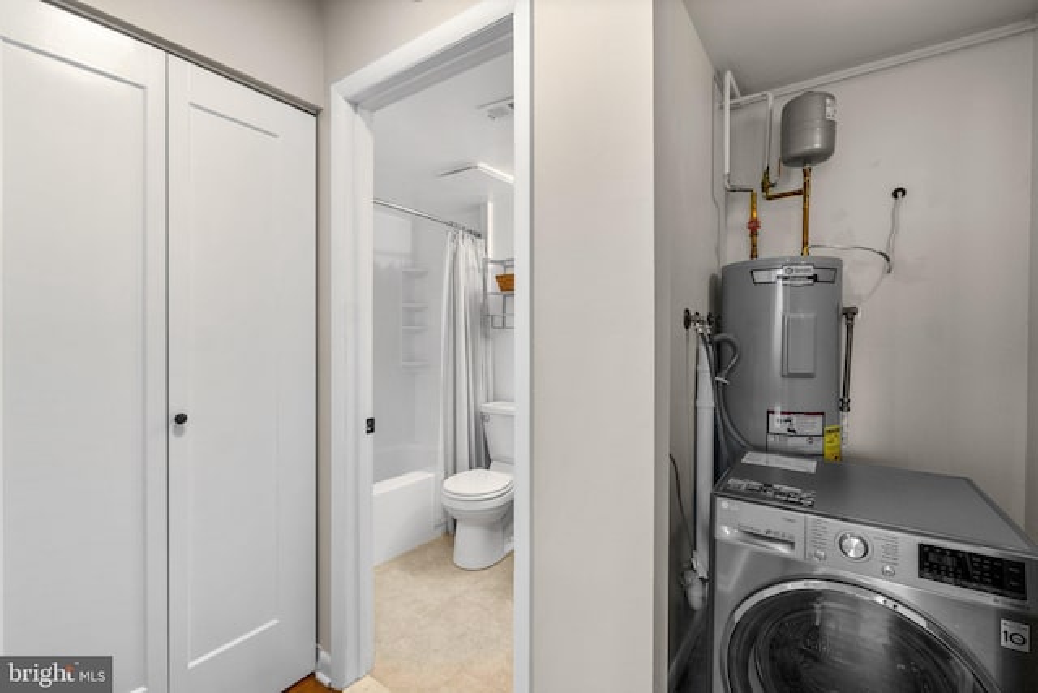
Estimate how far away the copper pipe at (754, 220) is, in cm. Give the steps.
Opposite edges: (753, 189), (753, 259)
Actual size: about 31.2 cm
Size in pixels = 259 - 189 = 70 px
Focal length: about 440 px
Depth = focal length * actual size / size in pixels = 440 * 31.2 / 70 = 196.1 cm
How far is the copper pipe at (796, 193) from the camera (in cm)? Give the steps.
Opposite edges: (804, 166), (802, 255)
Actual size: about 37.7 cm
Size in pixels = sqrt((804 - 802)^2 + (255 - 166)^2) = 89 px
Depth = focal length * actual size / size in pixels = 440 * 37.7 / 89 = 186.4 cm
